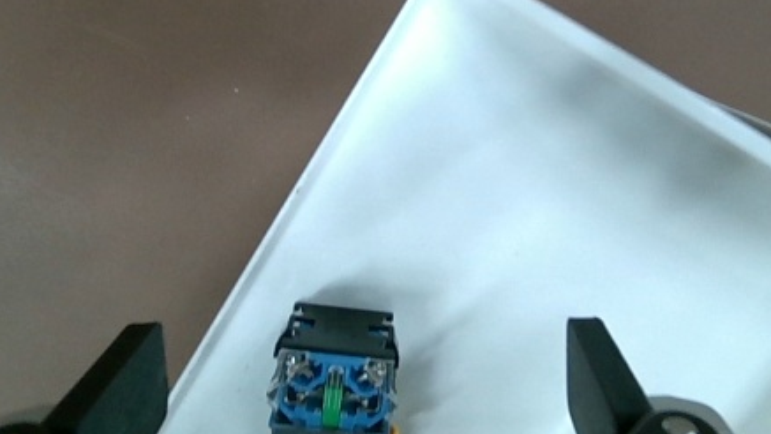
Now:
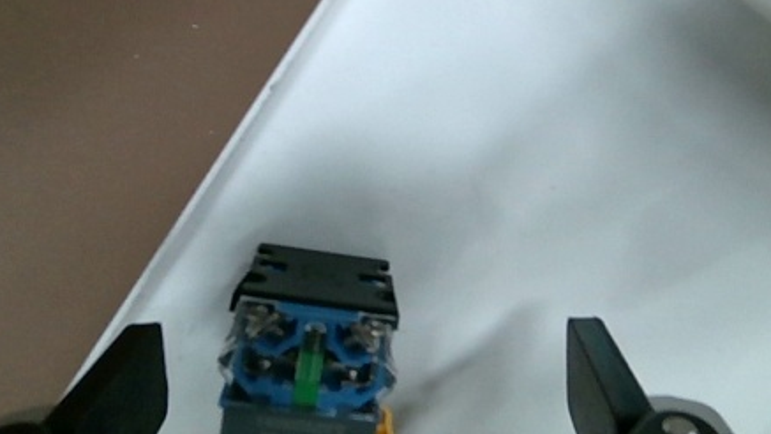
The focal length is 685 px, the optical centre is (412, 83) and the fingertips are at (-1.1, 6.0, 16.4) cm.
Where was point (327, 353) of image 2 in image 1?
[345, 388]
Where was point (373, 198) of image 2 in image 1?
[380, 265]
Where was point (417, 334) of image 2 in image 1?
[413, 370]
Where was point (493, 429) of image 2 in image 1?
out of view
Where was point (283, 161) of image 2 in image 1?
[309, 241]
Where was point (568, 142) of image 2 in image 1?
[526, 220]
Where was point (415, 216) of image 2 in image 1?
[410, 281]
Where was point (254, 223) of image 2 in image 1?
[290, 287]
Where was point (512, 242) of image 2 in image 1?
[487, 297]
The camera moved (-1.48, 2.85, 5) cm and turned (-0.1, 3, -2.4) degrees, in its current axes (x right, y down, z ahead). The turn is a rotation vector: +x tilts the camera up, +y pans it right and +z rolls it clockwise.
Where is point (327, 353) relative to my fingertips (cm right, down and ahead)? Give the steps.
Same point in image 1: (345, 388)
Lens distortion: small
With the camera's turn undone = (345, 388) rotated by (0.1, -3, 2.4) degrees = (296, 385)
Disparity in y = 385 - 353 = 32 px
Pixels from centre = 385 - 83 = 302 px
Depth = (focal length × move down - pixels from centre × move ahead) / disparity = (685 × 2.85 - 302 × 5) / 32 = (1952.25 - 1510) / 32 = 442.25 / 32 = 13.8 cm
Right of the camera = (x - centre x) × depth / focal length = (327 - 412) × 13.8 / 685 = -1.7 cm
Down from the camera = (y - centre y) × depth / focal length = (353 - 83) × 13.8 / 685 = 5.4 cm
Offset = (right, down, depth) - fingertips = (-1.7, 5.4, 13.8) - (-1.1, 6.0, 16.4) = (-0.6, -0.6, -2.6) cm
If I closed now, would that point be between the fingertips? yes
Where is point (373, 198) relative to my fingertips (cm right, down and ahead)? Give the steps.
Same point in image 1: (380, 265)
Lens distortion: small
With the camera's turn undone = (380, 265) rotated by (0.1, -3, 2.4) degrees = (336, 262)
Disparity in y = 262 - 198 = 64 px
Pixels from centre = 262 - 83 = 179 px
Depth = (focal length × move down - pixels from centre × move ahead) / disparity = (685 × 2.85 - 179 × 5) / 64 = (1952.25 - 895) / 64 = 1057.25 / 64 = 16.5 cm
Right of the camera = (x - centre x) × depth / focal length = (373 - 412) × 16.5 / 685 = -0.9 cm
Down from the camera = (y - centre y) × depth / focal length = (198 - 83) × 16.5 / 685 = 2.8 cm
Offset = (right, down, depth) - fingertips = (-0.9, 2.8, 16.5) - (-1.1, 6.0, 16.4) = (0.2, -3.2, 0.1) cm
If I closed now, would that point be between the fingertips? no
